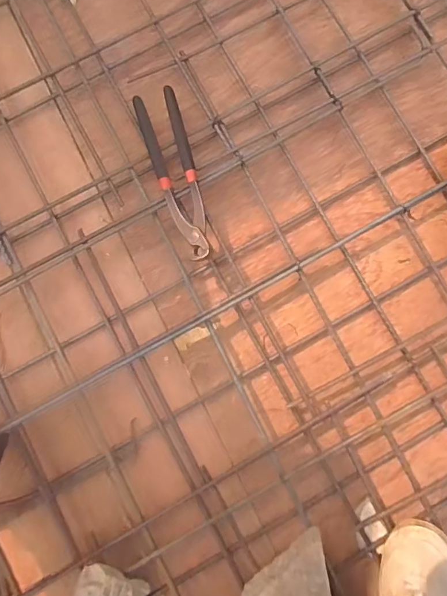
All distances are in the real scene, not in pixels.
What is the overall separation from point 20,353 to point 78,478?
16.5 centimetres

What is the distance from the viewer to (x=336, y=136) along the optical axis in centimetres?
56.0

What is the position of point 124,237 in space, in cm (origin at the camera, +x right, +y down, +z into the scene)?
(-12.9, -8.5, 58.4)

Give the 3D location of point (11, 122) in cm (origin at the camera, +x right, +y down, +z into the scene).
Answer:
(-28.0, -23.7, 56.7)

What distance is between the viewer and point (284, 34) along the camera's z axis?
561 millimetres

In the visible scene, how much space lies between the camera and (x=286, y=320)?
0.569 metres

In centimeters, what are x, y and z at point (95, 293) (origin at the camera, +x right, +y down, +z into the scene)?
(-15.8, -1.2, 56.2)

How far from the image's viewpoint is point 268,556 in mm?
565

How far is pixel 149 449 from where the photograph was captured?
1.838ft

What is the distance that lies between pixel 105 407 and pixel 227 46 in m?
0.495

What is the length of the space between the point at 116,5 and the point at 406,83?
0.423m

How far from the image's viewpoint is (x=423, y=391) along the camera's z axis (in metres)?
0.554

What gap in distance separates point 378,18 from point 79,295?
54.2cm

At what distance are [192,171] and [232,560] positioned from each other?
18.04 inches

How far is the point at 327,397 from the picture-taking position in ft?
1.840

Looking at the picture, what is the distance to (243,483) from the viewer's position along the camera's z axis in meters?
0.576

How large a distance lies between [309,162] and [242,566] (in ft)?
1.626

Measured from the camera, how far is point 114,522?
576mm
